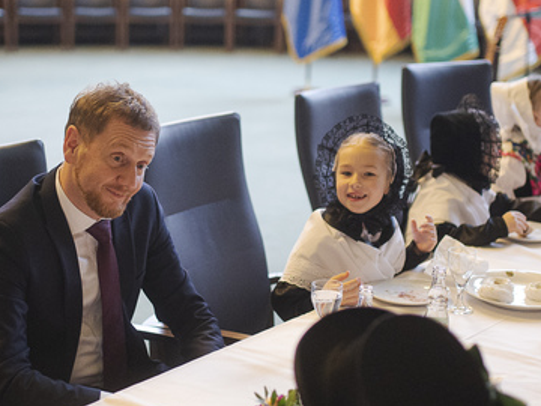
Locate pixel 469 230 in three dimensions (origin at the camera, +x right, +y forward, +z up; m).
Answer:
(0.68, 3.64, -0.09)

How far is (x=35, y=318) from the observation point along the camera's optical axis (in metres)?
2.66

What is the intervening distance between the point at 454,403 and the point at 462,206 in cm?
257

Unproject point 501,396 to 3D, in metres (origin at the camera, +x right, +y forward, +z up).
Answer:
(0.29, 1.37, -0.25)

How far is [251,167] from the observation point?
7.57 m

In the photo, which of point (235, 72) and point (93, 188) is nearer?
point (93, 188)

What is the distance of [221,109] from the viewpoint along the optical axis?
958 centimetres

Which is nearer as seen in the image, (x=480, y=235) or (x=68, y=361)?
(x=68, y=361)

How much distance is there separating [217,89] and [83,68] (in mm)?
1837

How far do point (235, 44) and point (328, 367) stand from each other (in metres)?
12.4

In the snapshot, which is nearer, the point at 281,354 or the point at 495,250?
the point at 281,354

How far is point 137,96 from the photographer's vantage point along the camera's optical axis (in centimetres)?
264

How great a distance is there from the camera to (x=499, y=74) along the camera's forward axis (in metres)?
7.91

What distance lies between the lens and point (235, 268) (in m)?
3.48

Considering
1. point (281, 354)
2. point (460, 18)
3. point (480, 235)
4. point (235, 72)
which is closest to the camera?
point (281, 354)

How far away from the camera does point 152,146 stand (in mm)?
2669

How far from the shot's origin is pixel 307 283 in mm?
3110

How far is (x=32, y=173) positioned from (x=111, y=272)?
429 millimetres

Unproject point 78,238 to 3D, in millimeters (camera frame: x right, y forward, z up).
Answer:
(-495, 2714, -91)

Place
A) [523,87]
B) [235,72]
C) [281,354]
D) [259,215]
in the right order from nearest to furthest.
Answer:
[281,354]
[523,87]
[259,215]
[235,72]

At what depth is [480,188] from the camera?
13.1 ft

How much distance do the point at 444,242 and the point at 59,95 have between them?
23.7 feet

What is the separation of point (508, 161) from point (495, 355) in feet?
6.55
